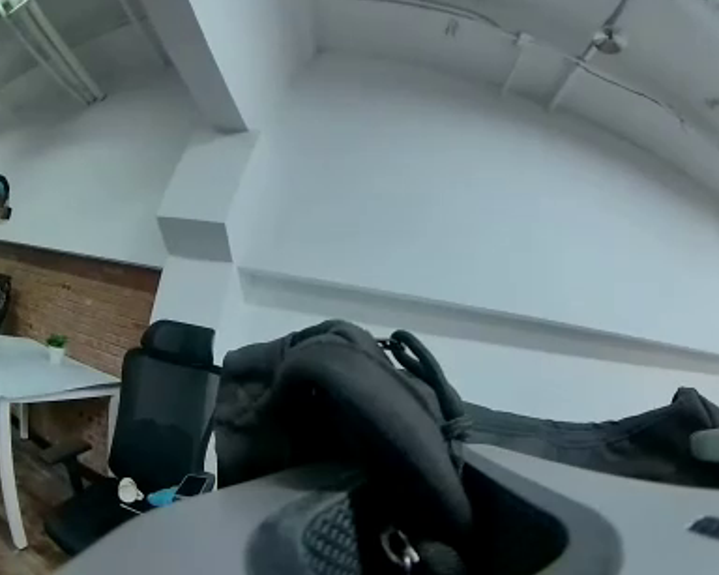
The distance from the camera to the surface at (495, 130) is 1.46 metres.
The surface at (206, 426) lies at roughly 1.03 metres from the camera.
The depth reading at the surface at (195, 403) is 1.05 metres.
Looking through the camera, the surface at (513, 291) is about 1.21 metres away.
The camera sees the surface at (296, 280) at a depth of 1.34 metres.
